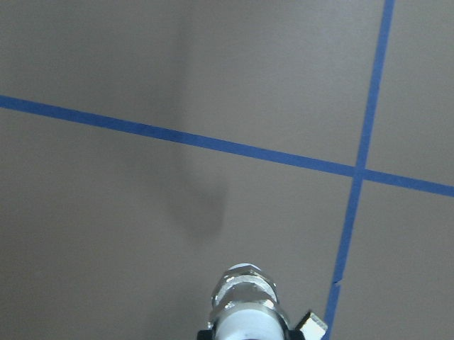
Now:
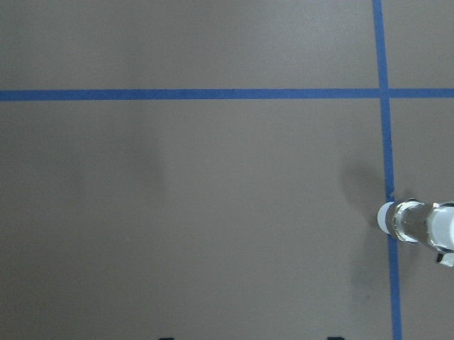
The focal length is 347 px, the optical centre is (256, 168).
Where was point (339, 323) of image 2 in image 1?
out of view
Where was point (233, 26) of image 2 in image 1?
[152, 50]
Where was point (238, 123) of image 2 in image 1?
[131, 164]
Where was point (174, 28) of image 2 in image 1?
[82, 38]
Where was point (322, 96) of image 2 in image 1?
[238, 153]
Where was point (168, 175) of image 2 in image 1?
[35, 206]
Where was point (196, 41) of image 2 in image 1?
[105, 58]
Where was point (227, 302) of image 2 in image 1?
out of view
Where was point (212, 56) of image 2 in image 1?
[119, 79]
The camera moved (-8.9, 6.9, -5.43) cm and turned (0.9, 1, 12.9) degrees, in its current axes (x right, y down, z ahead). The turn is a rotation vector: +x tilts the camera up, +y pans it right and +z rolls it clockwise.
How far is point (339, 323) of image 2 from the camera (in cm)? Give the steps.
Match in image 1: out of view, so can't triangulate
Depth ≈ 34.3 cm
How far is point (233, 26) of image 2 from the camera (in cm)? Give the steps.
Match in image 1: (152, 50)
Lens distortion: small
With the camera's turn undone = (152, 50) rotated by (-0.9, -1, -12.9) degrees = (123, 82)
Disparity in x = 123 - 233 = -110 px
Pixels from centre = 123 - 256 = -133 px
Depth = (focal length × move right - pixels from centre × move ahead) / disparity = (347 × (-8.9) - (-133) × (-5.43)) / (-110) = (-3088.3 - 722.19) / (-110) = -3810.49 / (-110) = 34.6 cm
